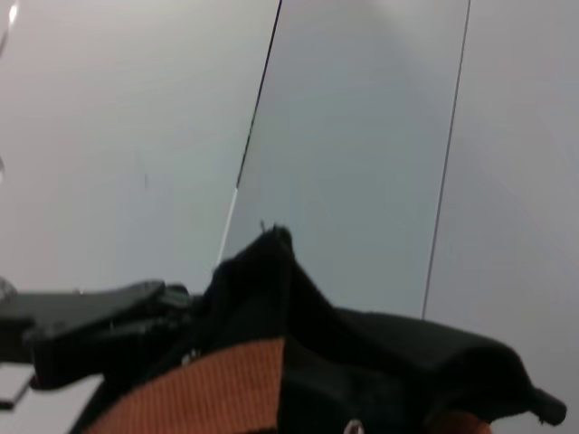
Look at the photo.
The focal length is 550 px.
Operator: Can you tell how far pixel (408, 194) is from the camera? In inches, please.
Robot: 26.5 in
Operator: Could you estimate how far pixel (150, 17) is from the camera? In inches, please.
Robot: 32.1 in
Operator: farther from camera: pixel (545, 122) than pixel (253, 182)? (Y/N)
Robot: N
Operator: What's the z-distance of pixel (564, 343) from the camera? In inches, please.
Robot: 19.7 in
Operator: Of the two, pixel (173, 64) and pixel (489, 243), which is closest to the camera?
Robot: pixel (489, 243)
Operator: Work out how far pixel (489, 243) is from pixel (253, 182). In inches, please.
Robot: 16.7 in
